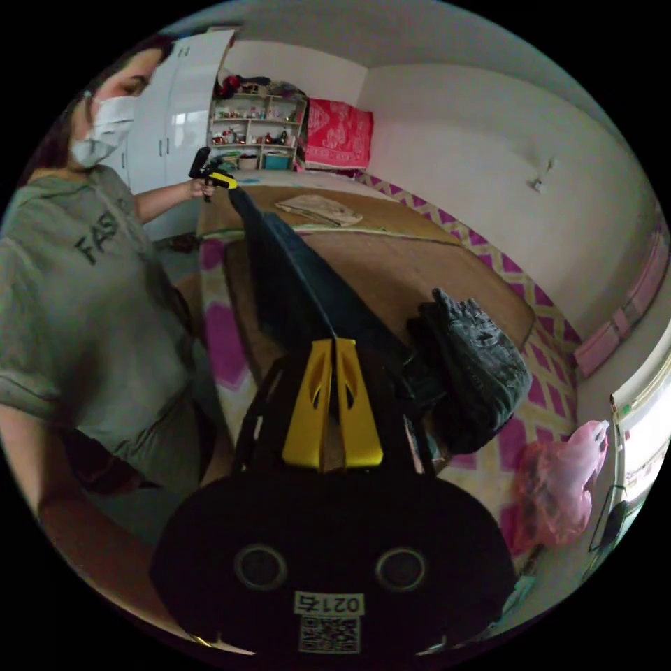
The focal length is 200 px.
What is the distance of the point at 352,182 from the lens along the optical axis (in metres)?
2.296

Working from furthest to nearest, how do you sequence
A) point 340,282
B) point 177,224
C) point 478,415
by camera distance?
point 177,224, point 340,282, point 478,415

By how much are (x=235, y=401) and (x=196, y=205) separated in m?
2.996

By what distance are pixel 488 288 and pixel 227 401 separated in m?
1.477

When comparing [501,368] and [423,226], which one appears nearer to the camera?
[501,368]

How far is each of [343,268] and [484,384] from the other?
58.8 centimetres

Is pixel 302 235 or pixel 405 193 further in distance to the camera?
pixel 405 193

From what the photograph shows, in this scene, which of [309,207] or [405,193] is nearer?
[309,207]

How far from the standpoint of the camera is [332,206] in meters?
1.043

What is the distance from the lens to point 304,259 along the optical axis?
2.187 feet

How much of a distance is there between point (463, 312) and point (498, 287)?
3.863 feet

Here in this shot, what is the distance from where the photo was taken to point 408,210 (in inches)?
71.71

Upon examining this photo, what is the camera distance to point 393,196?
7.047 feet

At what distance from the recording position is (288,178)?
5.624 feet

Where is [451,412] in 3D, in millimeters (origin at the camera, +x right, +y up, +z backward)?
(263, -163, -403)

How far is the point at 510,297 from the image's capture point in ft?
3.770

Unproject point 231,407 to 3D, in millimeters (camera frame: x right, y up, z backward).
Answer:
(-200, -121, -327)

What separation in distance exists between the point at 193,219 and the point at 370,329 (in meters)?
3.040

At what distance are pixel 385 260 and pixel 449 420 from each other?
2.314 feet

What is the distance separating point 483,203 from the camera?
4.357 feet

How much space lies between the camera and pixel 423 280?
819mm

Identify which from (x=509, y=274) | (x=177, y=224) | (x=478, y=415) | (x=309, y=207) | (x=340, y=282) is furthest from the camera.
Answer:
(x=177, y=224)

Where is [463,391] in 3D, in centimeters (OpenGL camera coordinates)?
(28.0, -11.2, -38.7)
